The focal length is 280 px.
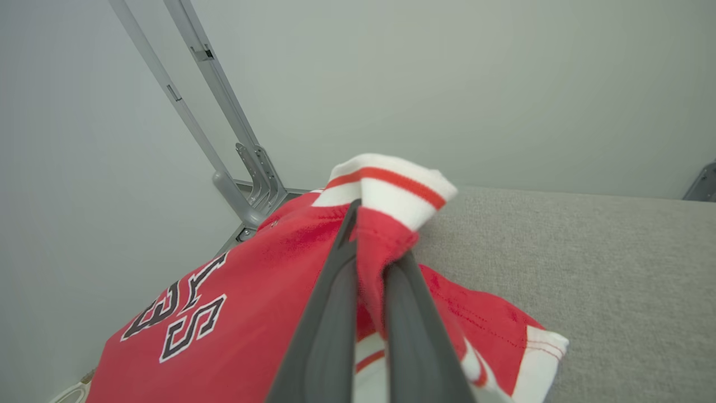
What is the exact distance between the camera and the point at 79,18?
406 millimetres

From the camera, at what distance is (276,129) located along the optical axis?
702 mm

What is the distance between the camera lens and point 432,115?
21.11 inches

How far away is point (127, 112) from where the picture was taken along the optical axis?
486 mm

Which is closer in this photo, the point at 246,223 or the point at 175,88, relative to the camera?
the point at 175,88

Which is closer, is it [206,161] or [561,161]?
[561,161]

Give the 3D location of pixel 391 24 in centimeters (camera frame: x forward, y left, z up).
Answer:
(45.6, -5.8, 28.4)

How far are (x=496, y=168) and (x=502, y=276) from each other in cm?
40.7

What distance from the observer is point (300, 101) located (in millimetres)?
622

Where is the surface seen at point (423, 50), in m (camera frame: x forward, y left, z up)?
(0.466, -0.115, 0.245)

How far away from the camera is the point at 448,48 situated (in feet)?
1.479

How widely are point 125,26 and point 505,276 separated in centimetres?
70.0

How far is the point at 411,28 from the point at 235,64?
401 mm

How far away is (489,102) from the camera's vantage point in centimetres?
48.5

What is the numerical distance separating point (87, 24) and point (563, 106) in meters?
0.797

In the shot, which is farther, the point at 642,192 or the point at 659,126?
the point at 642,192

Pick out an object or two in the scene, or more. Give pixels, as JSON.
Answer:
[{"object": "garment", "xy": [262, 297]}]

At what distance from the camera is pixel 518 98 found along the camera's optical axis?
46.4 cm
